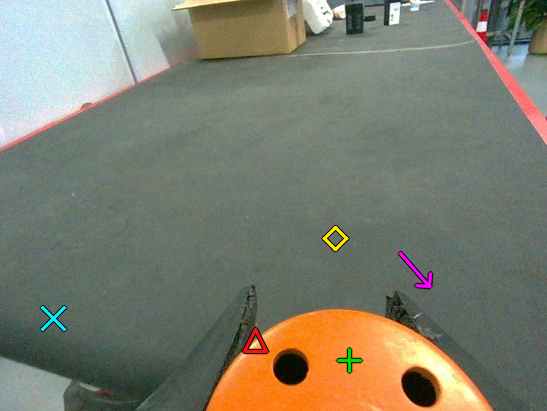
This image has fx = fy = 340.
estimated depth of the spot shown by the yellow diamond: 0.450 metres
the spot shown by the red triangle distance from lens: 0.069 metres
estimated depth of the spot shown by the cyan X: 0.411 metres
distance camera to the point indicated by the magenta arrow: 0.366 metres
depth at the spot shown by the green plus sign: 0.061 metres
